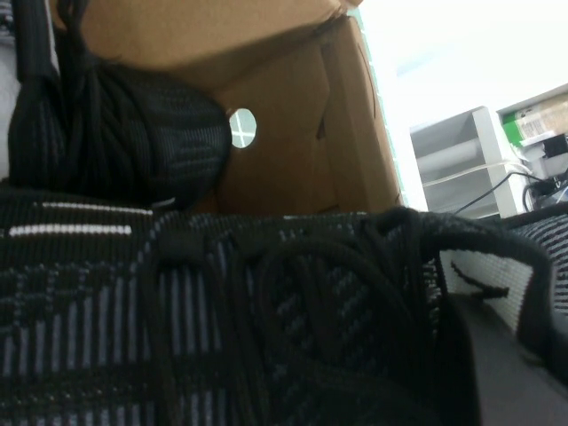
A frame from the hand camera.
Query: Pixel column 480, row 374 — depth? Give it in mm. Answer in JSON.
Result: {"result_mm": 79}
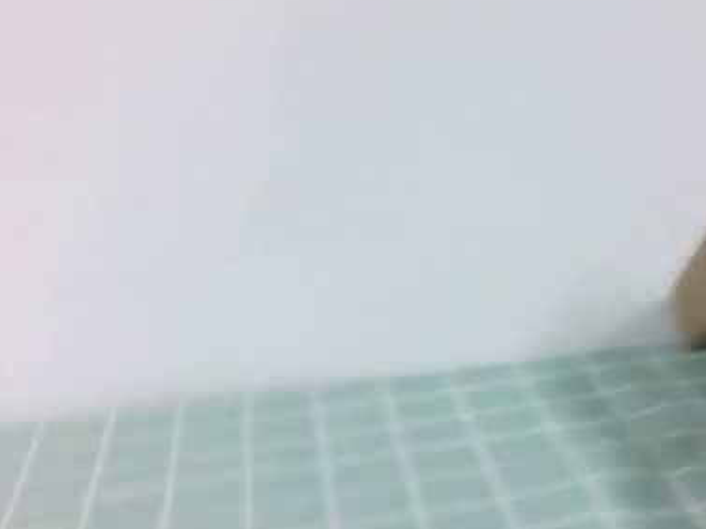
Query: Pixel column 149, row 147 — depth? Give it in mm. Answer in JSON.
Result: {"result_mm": 699}
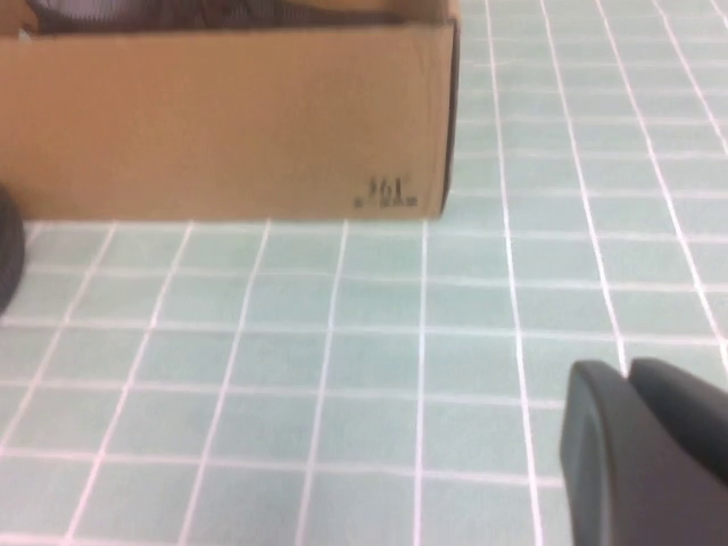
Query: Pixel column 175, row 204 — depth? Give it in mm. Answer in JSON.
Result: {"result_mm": 397}
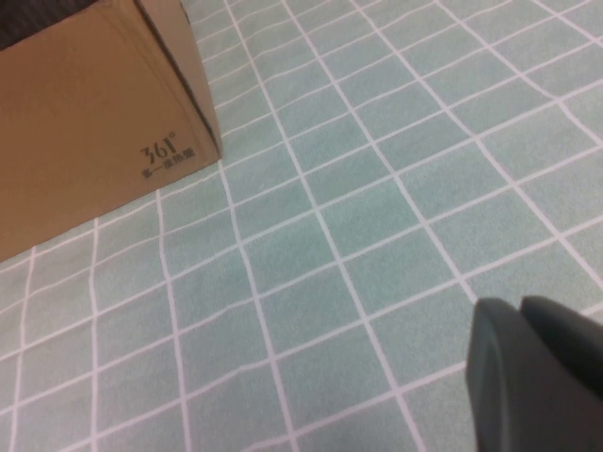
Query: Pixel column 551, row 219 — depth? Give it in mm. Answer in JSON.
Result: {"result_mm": 239}
